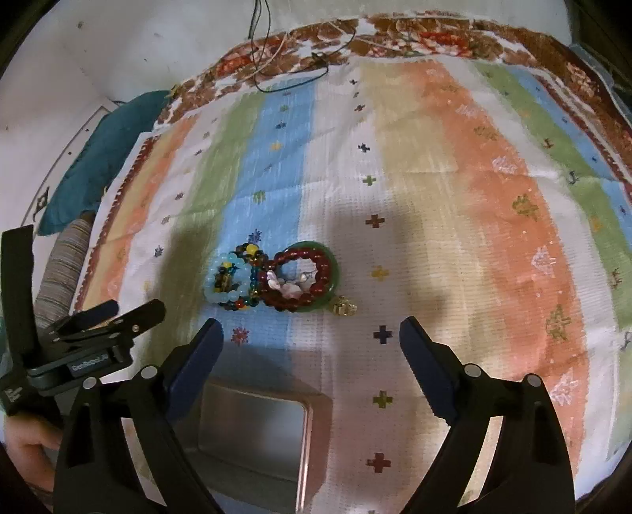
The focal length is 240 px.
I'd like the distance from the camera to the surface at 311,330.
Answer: 21.8 cm
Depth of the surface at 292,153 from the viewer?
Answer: 33.2 cm
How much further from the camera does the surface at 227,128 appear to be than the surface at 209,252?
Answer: 14.1 cm
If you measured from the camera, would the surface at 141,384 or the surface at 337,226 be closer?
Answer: the surface at 141,384
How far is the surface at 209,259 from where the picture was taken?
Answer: 29.3 cm
